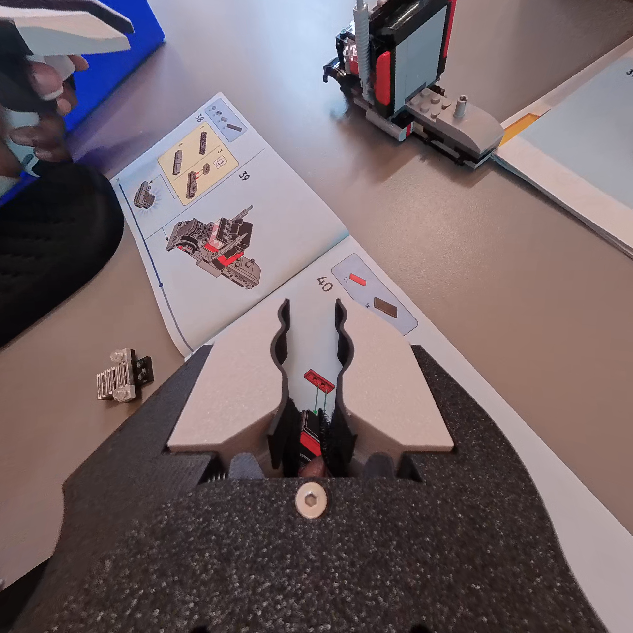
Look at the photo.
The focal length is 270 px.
The open instruction booklet at (239,205) is how far from the camera?
a) 19.0 cm b) 35.2 cm c) 10.3 cm d) 65.2 cm
=> a)
Could you check which is nearer to the camera, pixel (501,235) or pixel (488,409)?
a) pixel (488,409) b) pixel (501,235)
=> a)
From where this photo was taken, how far away is pixel (229,321)?
a) 16.3 cm b) 64.0 cm c) 32.3 cm
=> a)
How do pixel (151,398) and the blue bin at (113,68) compare, which is closer to the camera?
a) pixel (151,398) b) the blue bin at (113,68)
=> a)
Judging from the image, how far is the open instruction booklet at (239,205) from the blue bin at (113,68)?
a) 24.4 cm b) 11.5 cm
=> a)
Length of the straight line joining pixel (488,409) and pixel (501,235)?
a) 8.8 cm b) 22.8 cm c) 14.2 cm d) 36.7 cm
=> a)
